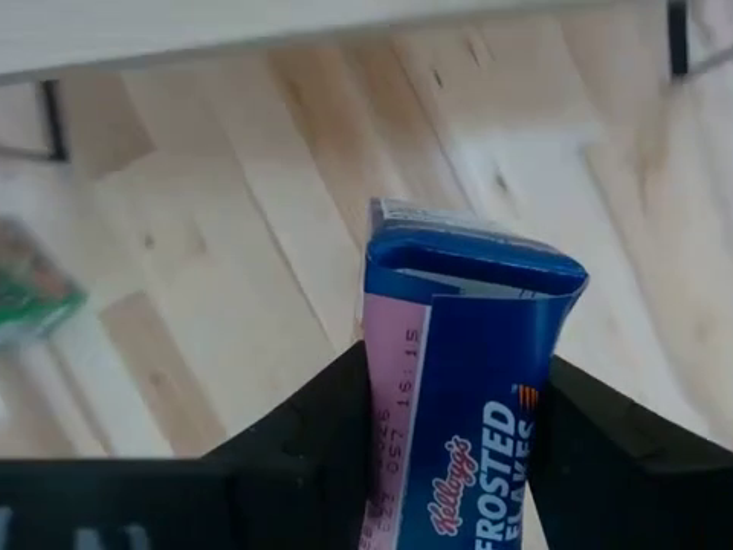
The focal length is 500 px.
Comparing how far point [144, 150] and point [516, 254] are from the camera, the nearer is point [516, 254].
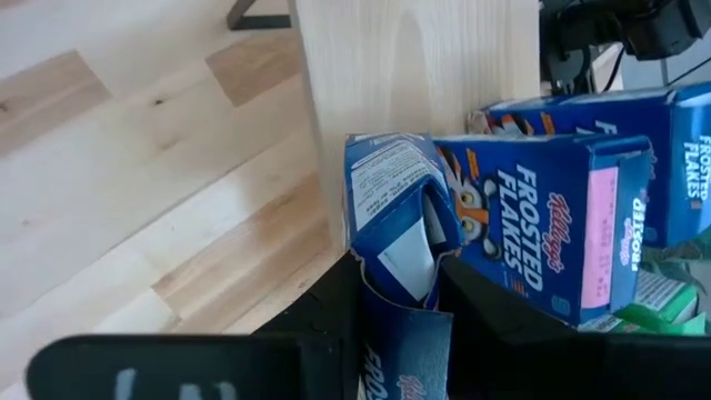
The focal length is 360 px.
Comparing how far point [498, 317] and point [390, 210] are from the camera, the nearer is point [498, 317].
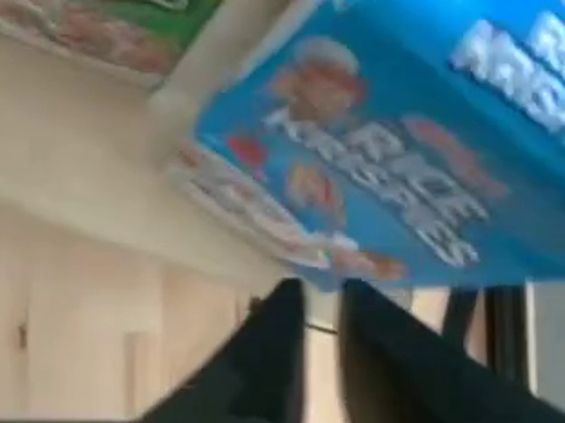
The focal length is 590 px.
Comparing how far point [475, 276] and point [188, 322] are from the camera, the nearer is point [475, 276].
